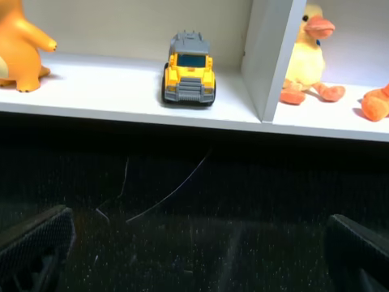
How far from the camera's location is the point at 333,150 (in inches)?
17.18

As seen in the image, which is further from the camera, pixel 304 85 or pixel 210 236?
pixel 304 85

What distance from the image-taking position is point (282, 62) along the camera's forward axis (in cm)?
26.7

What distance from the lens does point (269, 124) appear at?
0.297 metres

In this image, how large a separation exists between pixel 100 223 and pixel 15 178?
0.138m

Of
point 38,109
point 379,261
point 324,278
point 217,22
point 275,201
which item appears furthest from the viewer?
point 217,22

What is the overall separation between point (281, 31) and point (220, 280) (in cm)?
24.4

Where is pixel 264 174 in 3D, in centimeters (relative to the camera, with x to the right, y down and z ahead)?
(9.7, 4.0, 36.8)

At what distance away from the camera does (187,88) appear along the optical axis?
0.284m

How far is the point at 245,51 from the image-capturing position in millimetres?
406

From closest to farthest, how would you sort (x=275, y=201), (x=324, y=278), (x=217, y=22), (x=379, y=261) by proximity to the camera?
1. (x=379, y=261)
2. (x=324, y=278)
3. (x=275, y=201)
4. (x=217, y=22)

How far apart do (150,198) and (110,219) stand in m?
0.053

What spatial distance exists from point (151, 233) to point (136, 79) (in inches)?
8.49

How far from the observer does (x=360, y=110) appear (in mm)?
347

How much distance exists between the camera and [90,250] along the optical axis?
0.246 meters

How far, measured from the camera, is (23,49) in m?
0.285

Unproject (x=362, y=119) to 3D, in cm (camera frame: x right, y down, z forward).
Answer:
(20.3, -3.2, 32.4)

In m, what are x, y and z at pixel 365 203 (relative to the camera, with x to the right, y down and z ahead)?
(0.216, 0.073, 0.337)

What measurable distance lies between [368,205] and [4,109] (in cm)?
45.0

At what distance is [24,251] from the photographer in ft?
0.233

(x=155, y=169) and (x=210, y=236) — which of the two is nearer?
(x=210, y=236)

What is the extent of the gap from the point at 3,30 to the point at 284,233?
37.2cm

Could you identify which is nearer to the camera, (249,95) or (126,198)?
(126,198)
